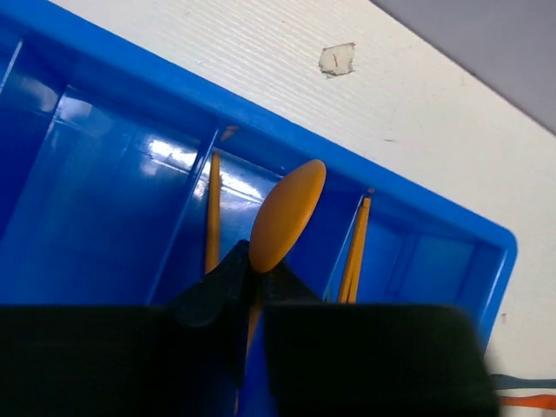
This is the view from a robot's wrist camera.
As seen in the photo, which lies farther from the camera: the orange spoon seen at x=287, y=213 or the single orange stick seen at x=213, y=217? The single orange stick.
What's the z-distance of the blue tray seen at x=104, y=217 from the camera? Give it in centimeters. ~19.7 cm.
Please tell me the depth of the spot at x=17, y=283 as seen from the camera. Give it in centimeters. ~18.6 cm.
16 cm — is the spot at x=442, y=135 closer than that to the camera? No.
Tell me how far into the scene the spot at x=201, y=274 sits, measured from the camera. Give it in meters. ~0.112 m.
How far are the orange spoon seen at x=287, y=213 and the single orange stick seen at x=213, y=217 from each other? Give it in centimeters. ~10.9 cm.
